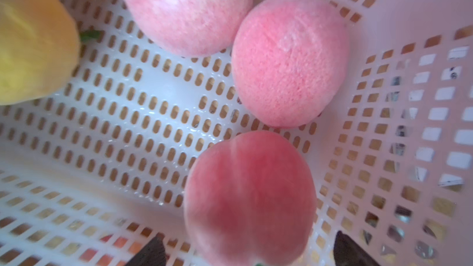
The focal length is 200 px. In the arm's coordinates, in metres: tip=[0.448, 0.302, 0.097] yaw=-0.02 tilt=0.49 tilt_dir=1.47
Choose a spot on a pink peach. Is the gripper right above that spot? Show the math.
Pink peach: at (249, 200)
Spot straight below the gripper: (251, 245)
Offset right in the image ≈ -0.001 m
Offset up in the image ≈ 0.021 m
Image right, in the arm's axes = (cos(yaw), sin(yaw)) = (cos(-0.02), sin(-0.02)) = (1.000, -0.020)
Image up, in the arm's axes = (-sin(yaw), cos(yaw)) = (0.020, 1.000)
Move = offset right × image right + offset up × image up = -0.001 × (1.000, -0.020) + 0.021 × (0.020, 1.000) = (-0.001, 0.021) m
New position = tip + move = (0.448, 0.302) + (-0.001, 0.021) = (0.447, 0.323) m
Distance to move = √((-0.001)² + 0.021²) = 0.021 m
Lined up (within 0.02 m)? 0.021 ≥ 0.02, so no
